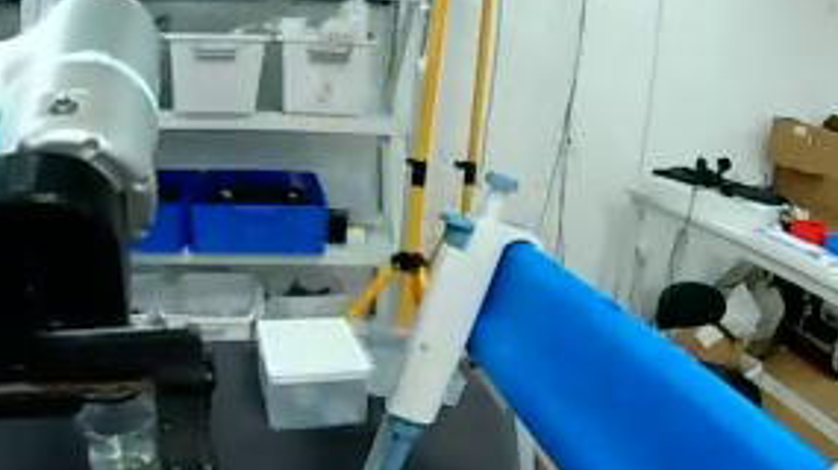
<question>For a two-finger grasp, how wide is the white box seen at [313, 365] in cm? Return JSON.</question>
<answer>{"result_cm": 10}</answer>
